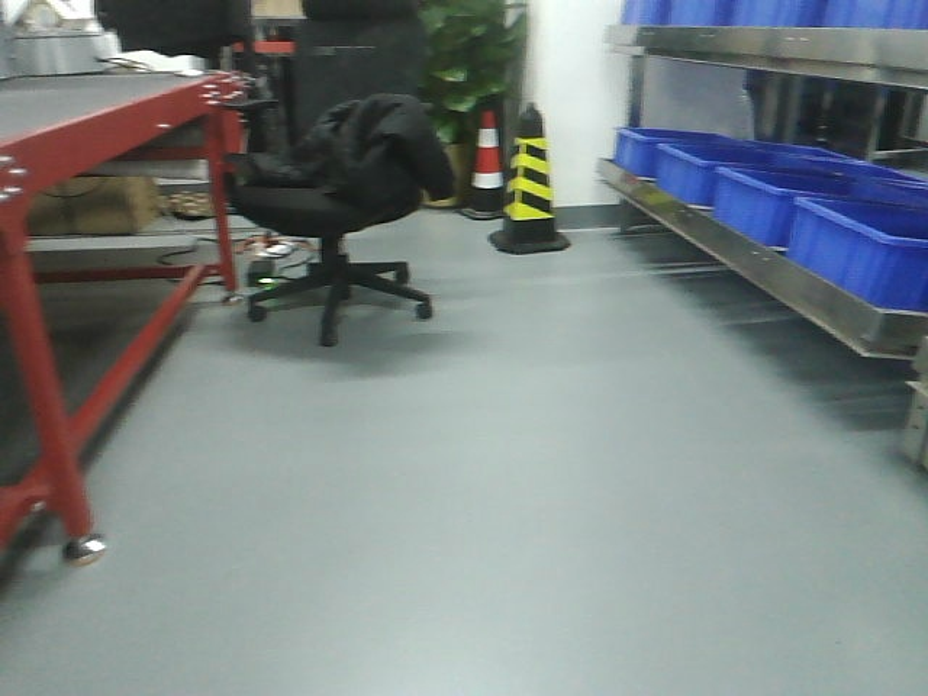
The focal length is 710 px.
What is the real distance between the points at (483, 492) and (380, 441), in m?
0.329
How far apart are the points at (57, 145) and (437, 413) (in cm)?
105.4
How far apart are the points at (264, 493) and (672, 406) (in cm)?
104.7
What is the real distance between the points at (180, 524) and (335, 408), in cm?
54.4
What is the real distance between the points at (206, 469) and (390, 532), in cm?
50.5
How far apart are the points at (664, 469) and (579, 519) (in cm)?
26.3
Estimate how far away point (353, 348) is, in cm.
231.2
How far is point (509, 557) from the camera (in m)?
1.378
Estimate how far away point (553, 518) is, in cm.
146.7
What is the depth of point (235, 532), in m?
1.479
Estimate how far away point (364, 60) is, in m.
2.477
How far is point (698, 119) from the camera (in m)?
3.324
